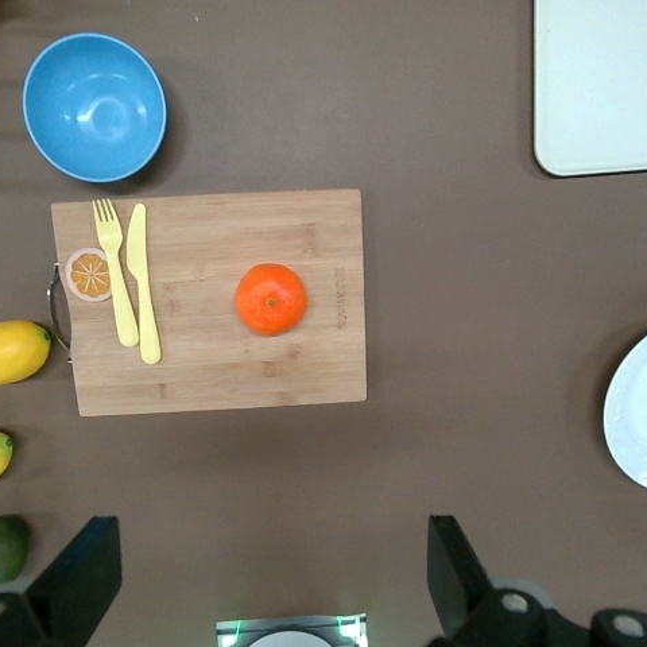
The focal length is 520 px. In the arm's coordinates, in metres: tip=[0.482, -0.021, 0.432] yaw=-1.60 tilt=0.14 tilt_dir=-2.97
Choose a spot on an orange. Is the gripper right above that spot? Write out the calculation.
Orange: pixel (271, 298)
Where the gripper would land: (288, 310)
Error right in the picture ≈ -0.015 m
Error up in the picture ≈ 0.014 m
Picture right, in the arm's axes = (cos(yaw), sin(yaw)) = (cos(-1.60), sin(-1.60)) = (-0.029, -1.000)
Picture up, in the arm's axes = (-sin(yaw), cos(yaw)) = (1.000, -0.029)
Move = error right · picture right + error up · picture up = -0.015 · (-0.029, -1.000) + 0.014 · (1.000, -0.029) = (0.014, 0.015) m
Goal = tip + move = (0.482, -0.021) + (0.014, 0.015) = (0.496, -0.006) m
Length of the move = √(0.014² + 0.015²) = 0.021 m
Lined up (within 0.02 m)? 0.021 ≥ 0.02, so no
